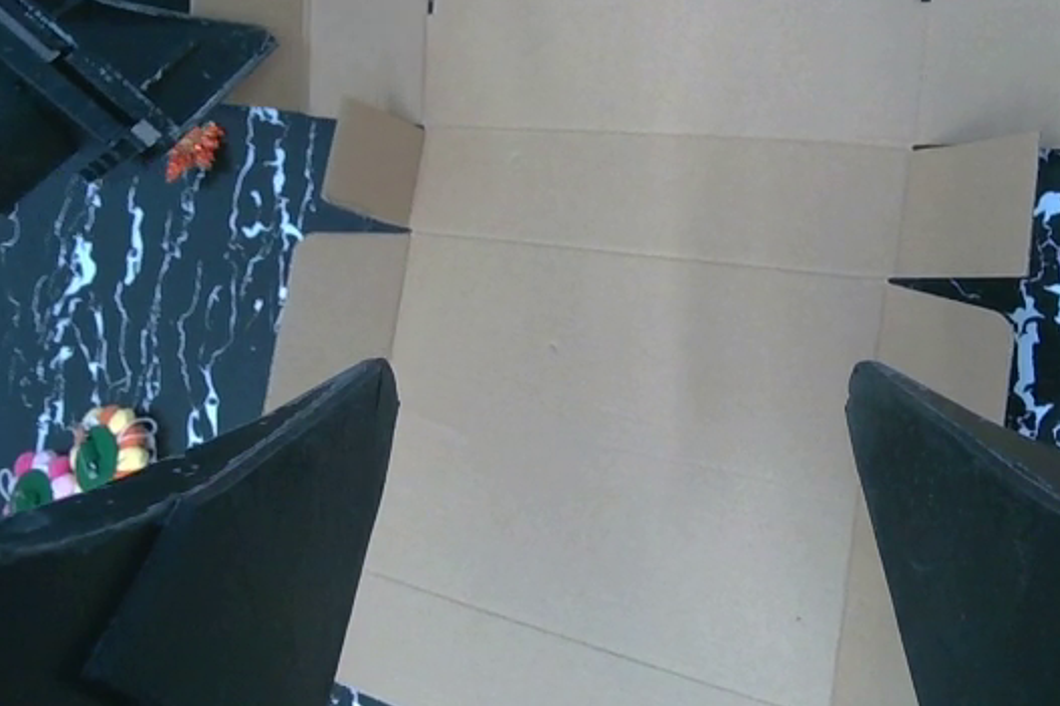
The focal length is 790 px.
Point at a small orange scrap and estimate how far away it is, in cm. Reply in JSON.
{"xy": [206, 145], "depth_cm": 50.4}
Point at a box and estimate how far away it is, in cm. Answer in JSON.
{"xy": [680, 71], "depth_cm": 38.6}
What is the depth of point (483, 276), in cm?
41.3
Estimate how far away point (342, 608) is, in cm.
12.2
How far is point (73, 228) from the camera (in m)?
0.554
